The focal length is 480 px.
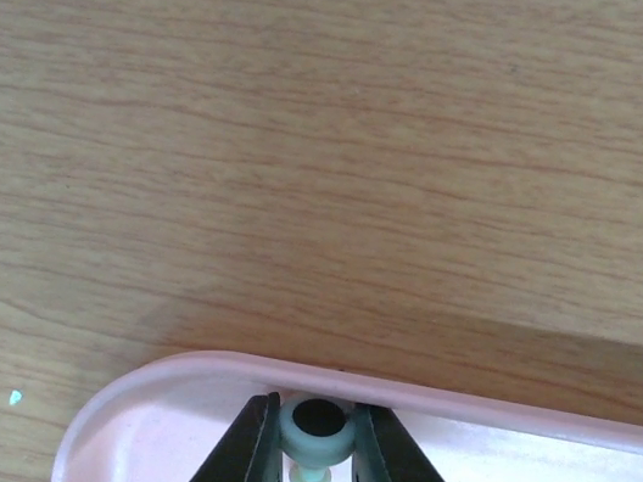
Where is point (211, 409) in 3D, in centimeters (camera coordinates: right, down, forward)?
(-2.3, 3.5, 9.7)

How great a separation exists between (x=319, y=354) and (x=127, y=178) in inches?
2.06

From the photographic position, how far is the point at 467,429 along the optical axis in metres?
0.093

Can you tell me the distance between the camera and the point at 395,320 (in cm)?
9.4

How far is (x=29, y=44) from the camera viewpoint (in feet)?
0.299

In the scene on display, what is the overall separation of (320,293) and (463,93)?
46 millimetres

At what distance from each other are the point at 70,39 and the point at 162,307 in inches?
2.16

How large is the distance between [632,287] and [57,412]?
0.123 m

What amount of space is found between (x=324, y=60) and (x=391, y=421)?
0.210 feet

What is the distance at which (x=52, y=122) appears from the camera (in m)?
0.093

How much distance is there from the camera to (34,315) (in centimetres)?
10.1

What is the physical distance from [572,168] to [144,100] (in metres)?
0.080

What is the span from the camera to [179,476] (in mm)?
101

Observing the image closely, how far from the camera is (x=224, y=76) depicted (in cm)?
8.9

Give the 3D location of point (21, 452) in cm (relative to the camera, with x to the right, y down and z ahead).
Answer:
(-7.0, 4.9, 10.8)

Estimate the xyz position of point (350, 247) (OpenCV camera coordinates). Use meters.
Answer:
(0.005, 0.001, 0.092)

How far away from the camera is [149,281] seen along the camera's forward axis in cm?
9.8

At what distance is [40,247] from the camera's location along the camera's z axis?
9.8 cm
